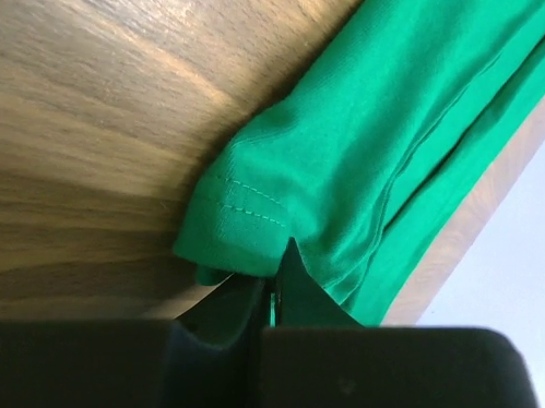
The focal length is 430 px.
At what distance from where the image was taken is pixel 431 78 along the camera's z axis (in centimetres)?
14.9

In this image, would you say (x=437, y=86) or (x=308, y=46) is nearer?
(x=308, y=46)

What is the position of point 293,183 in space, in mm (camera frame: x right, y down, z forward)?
(6, -6, 130)

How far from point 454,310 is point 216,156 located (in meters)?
0.66

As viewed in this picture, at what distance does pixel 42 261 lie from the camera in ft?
0.28

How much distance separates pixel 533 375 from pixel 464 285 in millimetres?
157

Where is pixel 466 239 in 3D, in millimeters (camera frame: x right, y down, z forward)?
(272, 50, 584)

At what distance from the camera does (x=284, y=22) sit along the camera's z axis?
0.321ft

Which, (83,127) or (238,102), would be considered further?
(238,102)

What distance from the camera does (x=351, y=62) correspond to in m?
0.12

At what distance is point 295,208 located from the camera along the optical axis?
138mm

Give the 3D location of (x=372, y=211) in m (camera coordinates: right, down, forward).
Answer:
(0.043, 0.003, 0.179)

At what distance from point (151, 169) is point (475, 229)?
0.59 metres

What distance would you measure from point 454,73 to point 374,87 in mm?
64

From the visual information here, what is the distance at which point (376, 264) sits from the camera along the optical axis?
0.802 ft

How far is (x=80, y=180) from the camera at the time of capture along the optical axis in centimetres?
8.3

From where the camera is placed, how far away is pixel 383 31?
120 mm

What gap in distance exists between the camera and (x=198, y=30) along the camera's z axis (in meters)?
0.08

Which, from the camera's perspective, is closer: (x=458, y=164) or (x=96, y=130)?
(x=96, y=130)

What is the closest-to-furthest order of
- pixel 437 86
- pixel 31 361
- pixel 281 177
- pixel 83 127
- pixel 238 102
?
1. pixel 31 361
2. pixel 83 127
3. pixel 238 102
4. pixel 281 177
5. pixel 437 86

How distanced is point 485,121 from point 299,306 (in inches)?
8.76

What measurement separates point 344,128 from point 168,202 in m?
0.06

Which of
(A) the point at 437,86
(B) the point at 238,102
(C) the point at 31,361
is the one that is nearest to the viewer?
(C) the point at 31,361
